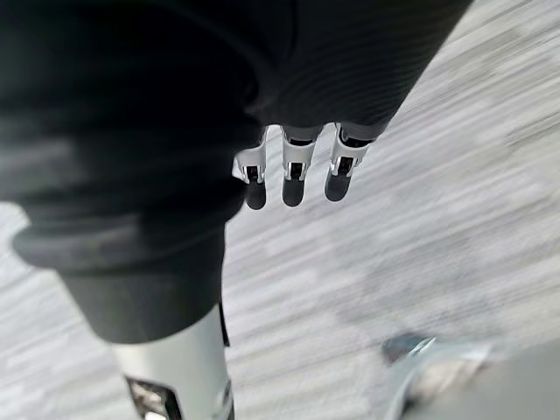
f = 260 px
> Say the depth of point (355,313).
approx. 55.0 cm
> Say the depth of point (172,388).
approx. 6.4 cm
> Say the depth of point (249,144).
approx. 6.8 cm
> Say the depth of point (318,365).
approx. 55.0 cm
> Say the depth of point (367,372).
approx. 51.5 cm
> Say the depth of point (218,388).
approx. 7.5 cm
